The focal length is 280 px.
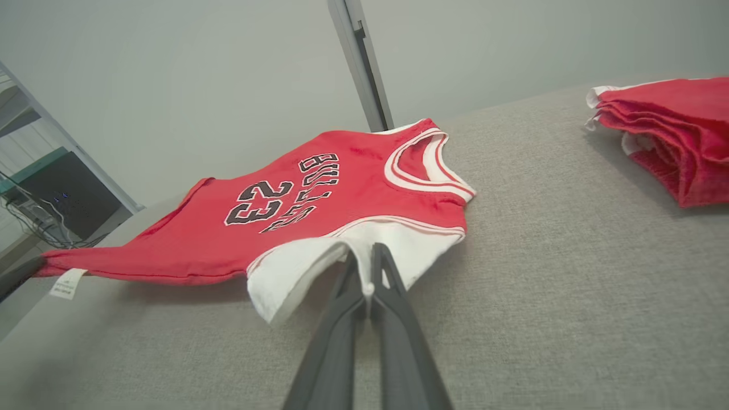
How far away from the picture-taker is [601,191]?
0.693 ft

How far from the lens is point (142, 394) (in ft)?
0.723

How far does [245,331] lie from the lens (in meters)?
0.225

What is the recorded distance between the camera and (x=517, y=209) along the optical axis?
224mm

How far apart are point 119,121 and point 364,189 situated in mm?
988

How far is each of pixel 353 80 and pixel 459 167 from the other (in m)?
0.527

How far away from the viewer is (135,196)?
3.463ft

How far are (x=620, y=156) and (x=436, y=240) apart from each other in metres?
0.189

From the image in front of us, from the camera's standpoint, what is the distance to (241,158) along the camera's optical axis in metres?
0.890

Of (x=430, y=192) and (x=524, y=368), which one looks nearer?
(x=524, y=368)

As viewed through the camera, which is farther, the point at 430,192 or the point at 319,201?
the point at 319,201

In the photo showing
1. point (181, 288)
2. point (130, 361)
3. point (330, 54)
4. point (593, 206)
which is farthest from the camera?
point (330, 54)

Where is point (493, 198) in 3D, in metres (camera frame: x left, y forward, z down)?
(-0.113, 0.241, -0.025)

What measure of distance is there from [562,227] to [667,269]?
0.199ft

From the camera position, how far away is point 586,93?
13.51 inches

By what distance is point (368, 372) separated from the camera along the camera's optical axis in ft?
0.554

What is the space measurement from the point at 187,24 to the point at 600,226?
2.951 ft

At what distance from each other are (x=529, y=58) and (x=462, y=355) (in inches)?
28.08

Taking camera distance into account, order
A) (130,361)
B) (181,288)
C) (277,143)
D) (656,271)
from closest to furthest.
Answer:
(656,271)
(130,361)
(181,288)
(277,143)

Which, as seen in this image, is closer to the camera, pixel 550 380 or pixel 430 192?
pixel 550 380

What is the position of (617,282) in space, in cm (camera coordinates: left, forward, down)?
(-15.1, 16.1, 3.2)

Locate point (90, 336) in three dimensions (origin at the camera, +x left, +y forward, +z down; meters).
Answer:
(0.301, 0.299, 0.120)

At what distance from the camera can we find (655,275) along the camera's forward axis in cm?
15.6
